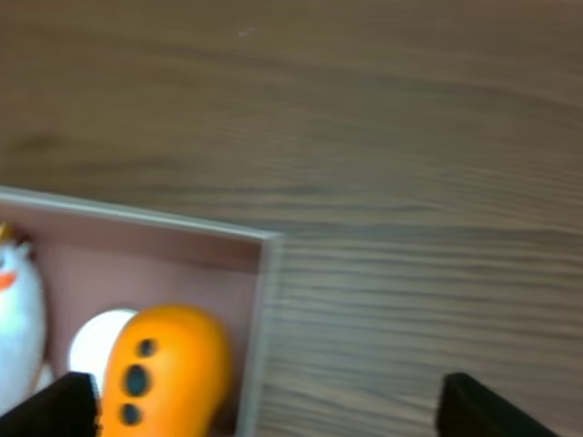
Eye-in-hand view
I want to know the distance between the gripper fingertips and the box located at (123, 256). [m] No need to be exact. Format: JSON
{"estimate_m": 0.23}
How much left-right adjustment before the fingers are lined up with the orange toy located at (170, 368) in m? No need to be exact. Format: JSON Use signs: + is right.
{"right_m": -0.04}
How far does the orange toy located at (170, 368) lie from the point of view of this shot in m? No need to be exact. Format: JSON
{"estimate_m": 0.22}
